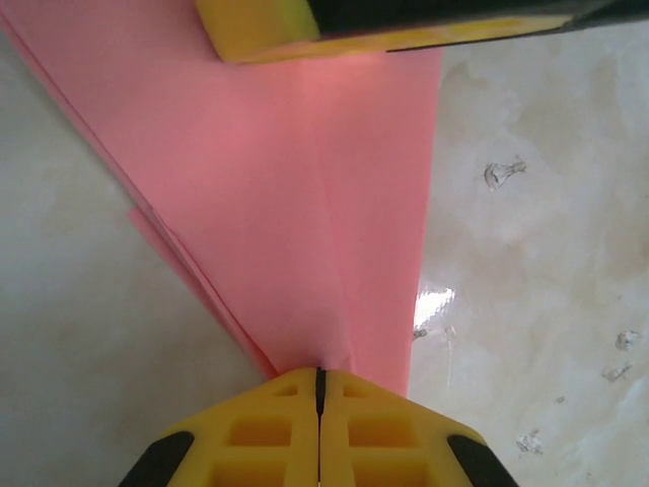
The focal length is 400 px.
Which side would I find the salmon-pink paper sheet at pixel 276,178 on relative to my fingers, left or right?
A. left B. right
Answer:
A
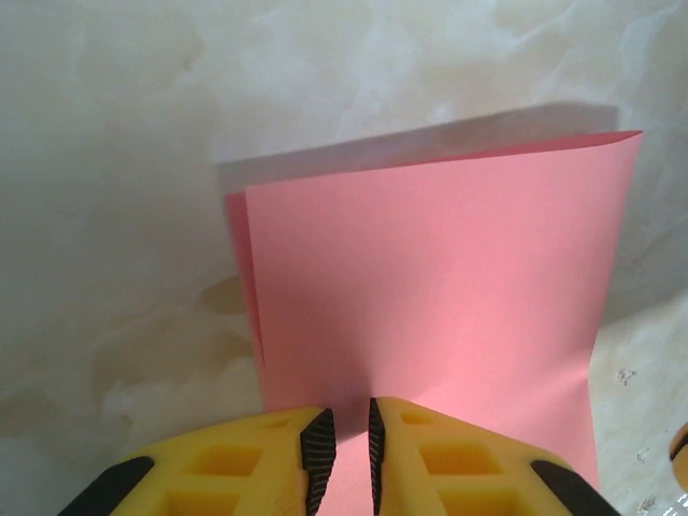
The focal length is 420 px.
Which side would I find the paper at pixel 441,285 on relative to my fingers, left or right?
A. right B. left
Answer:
A
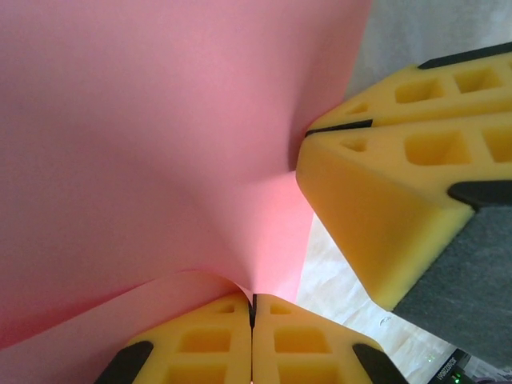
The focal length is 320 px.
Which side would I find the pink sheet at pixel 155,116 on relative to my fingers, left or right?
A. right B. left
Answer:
B
